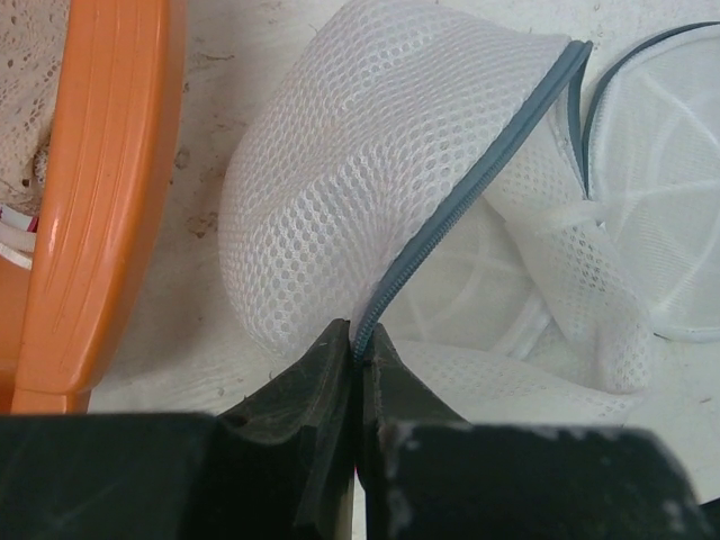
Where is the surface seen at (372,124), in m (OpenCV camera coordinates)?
(0.004, -0.047, 0.157)

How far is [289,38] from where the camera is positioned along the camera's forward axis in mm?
231

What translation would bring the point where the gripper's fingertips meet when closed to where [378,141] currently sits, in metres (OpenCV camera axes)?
(0.006, -0.059, 0.003)

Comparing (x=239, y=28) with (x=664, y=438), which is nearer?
(x=239, y=28)

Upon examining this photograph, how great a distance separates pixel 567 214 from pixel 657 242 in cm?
8.6

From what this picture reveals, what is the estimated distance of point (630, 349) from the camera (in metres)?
0.211

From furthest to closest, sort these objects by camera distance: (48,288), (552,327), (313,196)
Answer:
(552,327), (313,196), (48,288)

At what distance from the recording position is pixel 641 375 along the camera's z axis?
20.8 centimetres

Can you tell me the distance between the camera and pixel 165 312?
235mm

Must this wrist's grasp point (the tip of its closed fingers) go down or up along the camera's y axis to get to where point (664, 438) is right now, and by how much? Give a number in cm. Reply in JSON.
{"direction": "down", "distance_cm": 7.2}

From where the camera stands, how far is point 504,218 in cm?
21.9

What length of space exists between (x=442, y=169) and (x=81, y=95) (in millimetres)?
95

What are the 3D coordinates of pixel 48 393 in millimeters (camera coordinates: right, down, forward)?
(-81, 32, 127)

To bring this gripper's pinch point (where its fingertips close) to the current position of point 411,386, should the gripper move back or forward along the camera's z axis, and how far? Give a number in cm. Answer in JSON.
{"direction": "back", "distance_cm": 5.7}

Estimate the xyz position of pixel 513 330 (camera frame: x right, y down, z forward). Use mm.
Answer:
(78, 30, 243)

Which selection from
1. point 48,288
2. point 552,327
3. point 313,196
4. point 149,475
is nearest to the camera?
point 149,475

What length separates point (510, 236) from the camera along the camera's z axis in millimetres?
238

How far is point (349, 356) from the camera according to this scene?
120mm

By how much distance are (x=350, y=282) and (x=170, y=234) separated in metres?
0.118

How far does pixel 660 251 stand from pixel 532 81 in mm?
155

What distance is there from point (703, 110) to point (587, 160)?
7.1 centimetres

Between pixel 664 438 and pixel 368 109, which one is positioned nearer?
pixel 368 109

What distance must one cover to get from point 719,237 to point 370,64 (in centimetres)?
21.1

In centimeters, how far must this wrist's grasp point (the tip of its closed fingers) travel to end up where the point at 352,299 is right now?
1.2

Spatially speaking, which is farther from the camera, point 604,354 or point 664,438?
point 664,438

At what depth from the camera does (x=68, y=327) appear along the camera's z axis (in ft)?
0.414

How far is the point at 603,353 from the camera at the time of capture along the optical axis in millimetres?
218
